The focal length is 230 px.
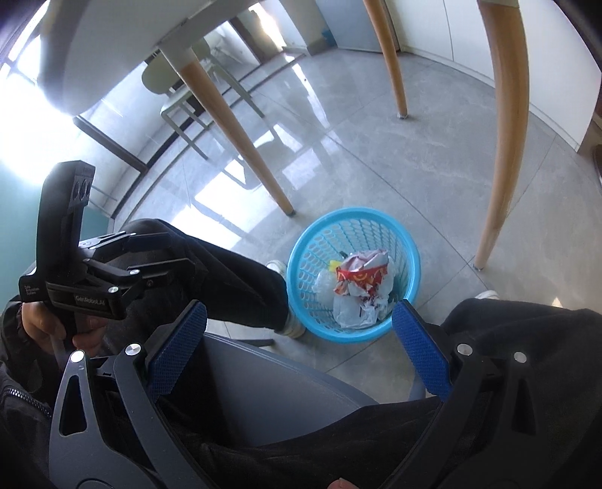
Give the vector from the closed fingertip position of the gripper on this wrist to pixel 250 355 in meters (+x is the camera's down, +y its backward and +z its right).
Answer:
(0.088, -0.093, -0.054)

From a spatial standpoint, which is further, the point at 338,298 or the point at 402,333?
the point at 338,298

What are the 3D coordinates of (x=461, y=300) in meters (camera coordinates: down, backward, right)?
(0.163, -0.493, 0.433)

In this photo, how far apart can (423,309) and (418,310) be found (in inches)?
0.55

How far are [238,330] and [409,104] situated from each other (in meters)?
1.154

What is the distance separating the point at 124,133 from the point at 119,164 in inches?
21.49

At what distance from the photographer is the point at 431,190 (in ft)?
2.111

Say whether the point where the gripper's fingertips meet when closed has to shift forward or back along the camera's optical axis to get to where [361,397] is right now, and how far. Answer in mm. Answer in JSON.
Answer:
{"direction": "forward", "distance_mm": 51}

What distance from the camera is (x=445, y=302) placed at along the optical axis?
513 millimetres

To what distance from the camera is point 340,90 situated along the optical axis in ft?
3.423

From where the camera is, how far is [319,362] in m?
0.598

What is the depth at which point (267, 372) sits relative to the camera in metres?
0.207

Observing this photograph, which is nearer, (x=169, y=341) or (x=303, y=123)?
(x=169, y=341)

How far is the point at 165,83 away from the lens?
1.020m

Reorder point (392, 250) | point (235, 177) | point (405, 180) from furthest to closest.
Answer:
point (235, 177)
point (405, 180)
point (392, 250)

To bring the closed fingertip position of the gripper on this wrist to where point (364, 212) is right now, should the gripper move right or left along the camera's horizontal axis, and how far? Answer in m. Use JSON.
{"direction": "right", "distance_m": 0.130}

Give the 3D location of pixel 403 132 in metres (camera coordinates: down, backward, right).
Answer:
(-0.416, -0.771, 0.404)

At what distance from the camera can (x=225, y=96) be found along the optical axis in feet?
5.630

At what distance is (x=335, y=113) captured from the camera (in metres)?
0.977

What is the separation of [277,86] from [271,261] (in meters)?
1.294

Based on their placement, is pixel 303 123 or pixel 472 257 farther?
pixel 303 123

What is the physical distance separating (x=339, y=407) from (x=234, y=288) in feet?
1.036

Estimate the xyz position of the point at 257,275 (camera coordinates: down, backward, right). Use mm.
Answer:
(84, -532, -97)

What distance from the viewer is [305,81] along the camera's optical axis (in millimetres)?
1231

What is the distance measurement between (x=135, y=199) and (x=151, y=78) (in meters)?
1.225

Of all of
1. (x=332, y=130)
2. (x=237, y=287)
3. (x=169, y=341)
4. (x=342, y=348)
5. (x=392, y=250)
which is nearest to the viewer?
(x=169, y=341)

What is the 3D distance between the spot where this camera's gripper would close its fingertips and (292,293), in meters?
0.328
